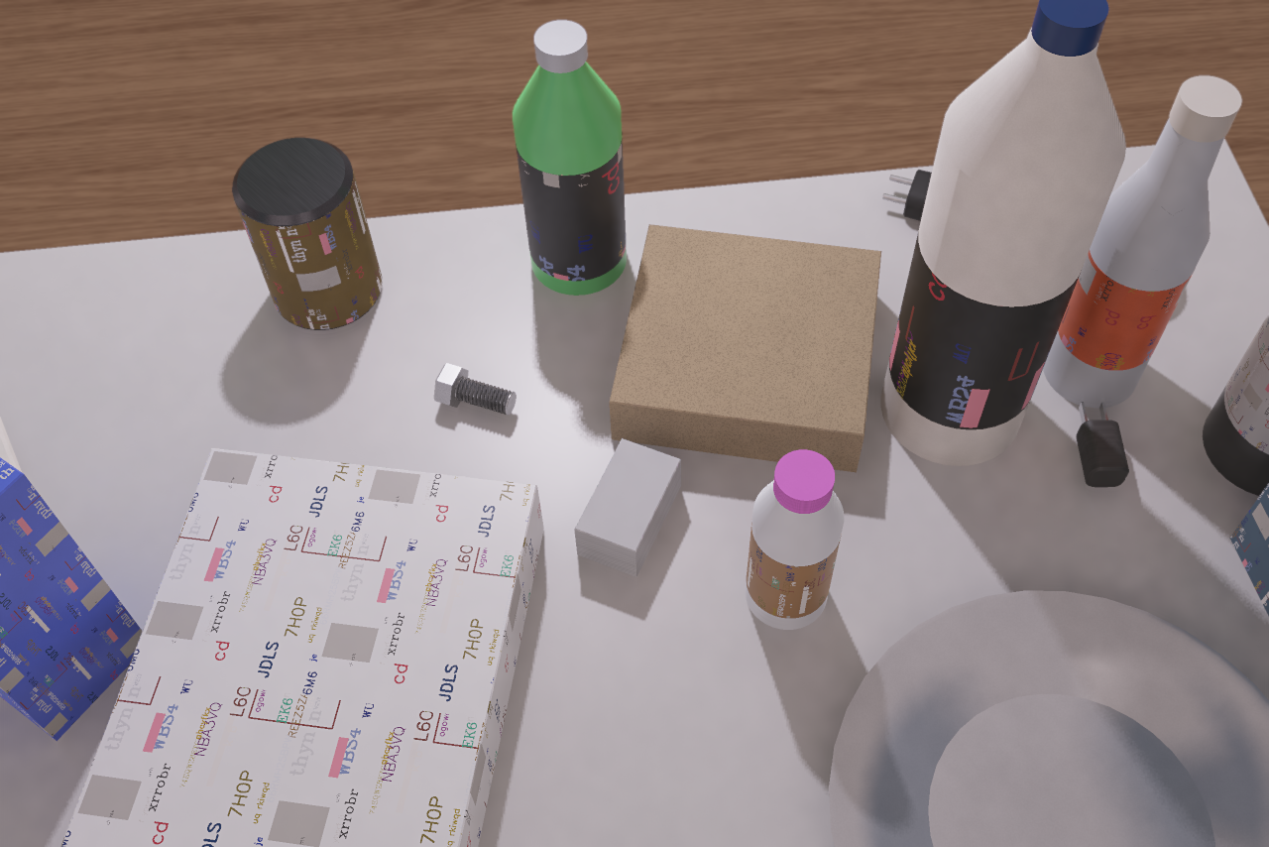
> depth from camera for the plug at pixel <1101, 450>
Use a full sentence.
The distance between the lens and the plug at pixel <1101, 450> is 80.2 centimeters.
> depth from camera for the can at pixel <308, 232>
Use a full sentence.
The distance between the lens and the can at pixel <308, 232> is 81.3 centimeters.
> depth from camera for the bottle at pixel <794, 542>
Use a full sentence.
The distance between the lens and the bottle at pixel <794, 542> is 68.7 centimeters.
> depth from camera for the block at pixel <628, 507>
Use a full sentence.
The distance between the lens and the block at pixel <628, 507> is 77.6 centimeters.
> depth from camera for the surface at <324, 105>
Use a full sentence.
The distance between the lens and the surface at <324, 105> is 229.2 centimeters.
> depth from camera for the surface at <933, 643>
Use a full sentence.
The distance between the lens and the surface at <933, 643> is 73.8 centimeters.
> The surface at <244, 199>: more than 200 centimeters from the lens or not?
no
